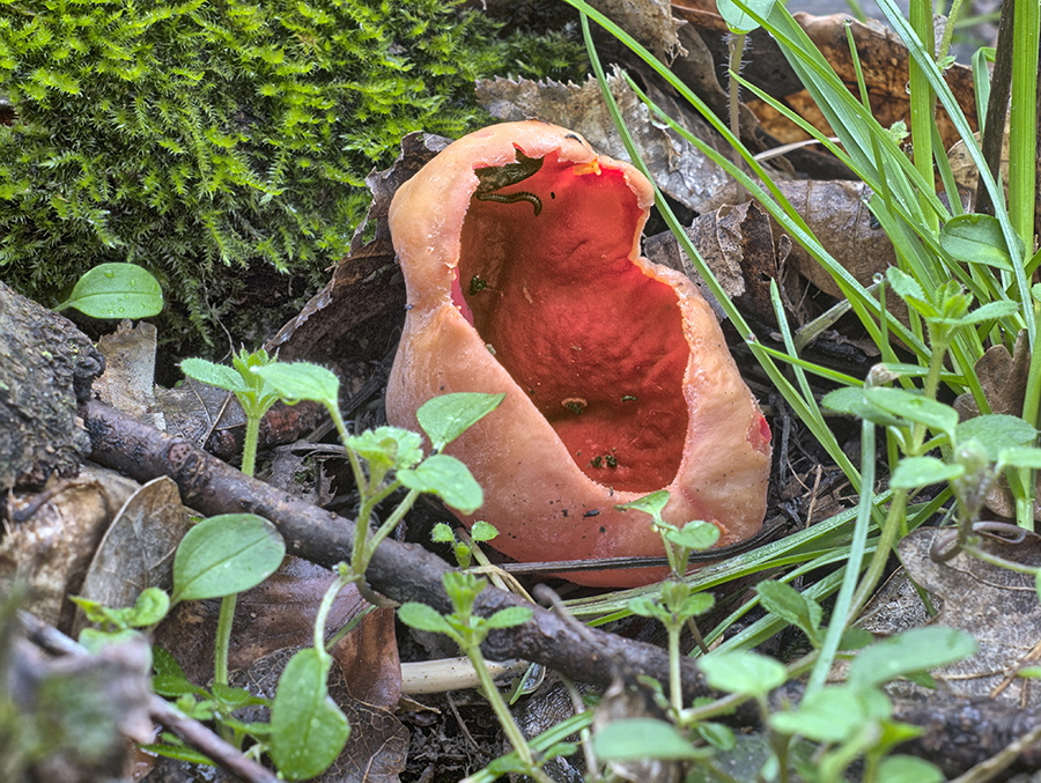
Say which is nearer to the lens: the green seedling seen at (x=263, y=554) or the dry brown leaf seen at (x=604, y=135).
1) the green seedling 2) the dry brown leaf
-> 1
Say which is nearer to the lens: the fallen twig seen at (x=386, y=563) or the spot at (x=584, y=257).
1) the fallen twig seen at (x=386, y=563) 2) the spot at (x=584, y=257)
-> 1
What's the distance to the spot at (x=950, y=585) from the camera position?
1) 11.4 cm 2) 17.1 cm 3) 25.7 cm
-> 1
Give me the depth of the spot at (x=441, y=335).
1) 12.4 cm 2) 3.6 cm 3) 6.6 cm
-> 1
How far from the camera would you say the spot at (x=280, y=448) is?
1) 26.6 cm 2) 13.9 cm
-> 2
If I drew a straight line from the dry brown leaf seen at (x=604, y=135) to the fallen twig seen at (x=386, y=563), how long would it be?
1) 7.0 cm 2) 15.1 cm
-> 1
